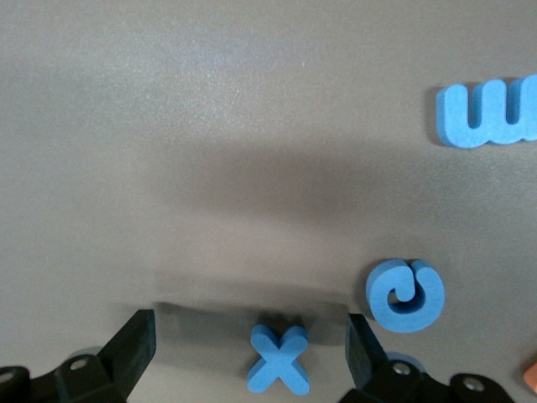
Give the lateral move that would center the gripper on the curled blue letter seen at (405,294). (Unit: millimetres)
Something like 68mm right.

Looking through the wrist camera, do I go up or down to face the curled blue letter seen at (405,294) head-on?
Should be up.

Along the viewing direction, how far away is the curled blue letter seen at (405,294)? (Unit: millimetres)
The curled blue letter seen at (405,294) sits about 138mm away.

